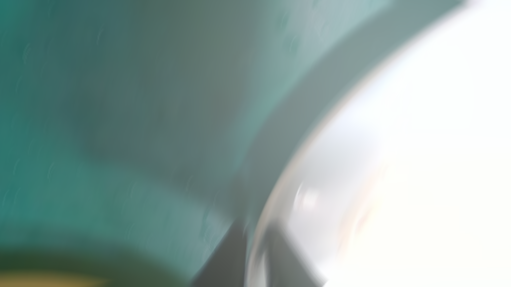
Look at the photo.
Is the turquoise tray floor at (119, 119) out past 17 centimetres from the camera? no
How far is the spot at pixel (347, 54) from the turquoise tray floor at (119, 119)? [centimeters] 7.4
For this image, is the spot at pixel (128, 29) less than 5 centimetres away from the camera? no
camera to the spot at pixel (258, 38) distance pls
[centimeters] 7.4
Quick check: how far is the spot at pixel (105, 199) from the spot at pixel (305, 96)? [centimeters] 8.0
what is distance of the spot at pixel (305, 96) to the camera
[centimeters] 8.2
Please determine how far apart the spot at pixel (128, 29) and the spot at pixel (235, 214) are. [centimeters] 7.2
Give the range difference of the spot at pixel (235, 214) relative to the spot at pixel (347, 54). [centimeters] 2.3
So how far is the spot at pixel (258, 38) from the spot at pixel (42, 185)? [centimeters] 9.0
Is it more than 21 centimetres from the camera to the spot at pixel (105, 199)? no
